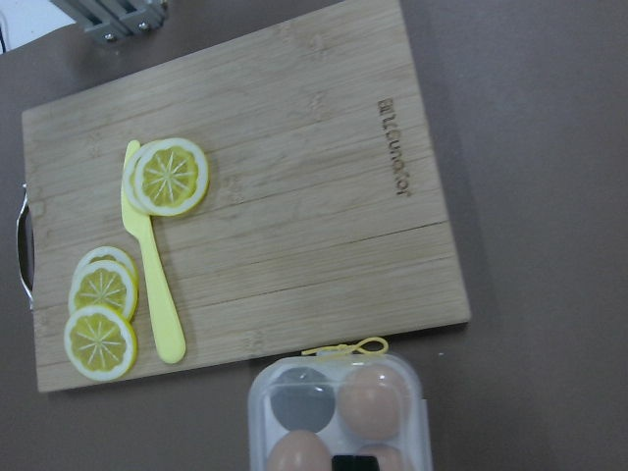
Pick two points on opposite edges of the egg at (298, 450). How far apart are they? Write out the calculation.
Actual size ≈ 3.2 cm
Endpoints: (272, 450), (328, 450)
Size in pixels = 328 − 272 = 56 px
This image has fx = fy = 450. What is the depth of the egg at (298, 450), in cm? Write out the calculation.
Depth = focal length × actual size ÷ size in pixels = 450 × 3.2 ÷ 56 = 25.7 cm
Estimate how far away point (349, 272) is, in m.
0.306
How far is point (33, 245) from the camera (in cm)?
37.9
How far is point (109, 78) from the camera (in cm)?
39.5
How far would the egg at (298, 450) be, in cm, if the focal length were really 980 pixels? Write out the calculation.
Depth = focal length × actual size ÷ size in pixels = 980 × 3.2 ÷ 56 = 56.0 cm
